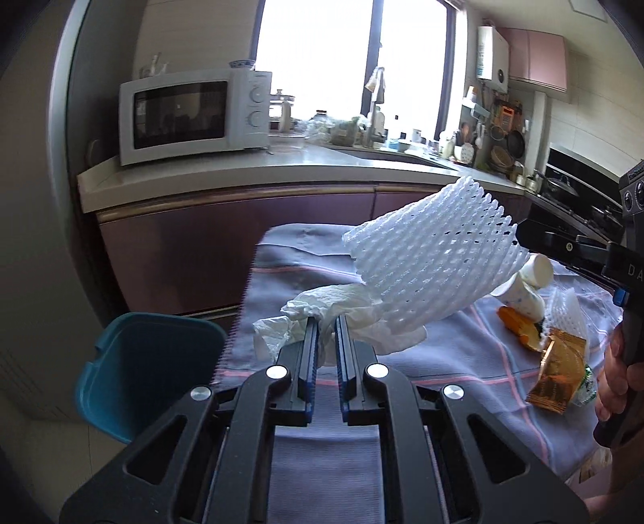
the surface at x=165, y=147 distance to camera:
0.509 meters
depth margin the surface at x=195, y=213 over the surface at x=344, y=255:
0.121 meters
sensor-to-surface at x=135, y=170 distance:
0.453 meters
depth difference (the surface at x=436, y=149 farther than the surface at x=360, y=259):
1.330 meters
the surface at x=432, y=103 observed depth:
1.384 meters
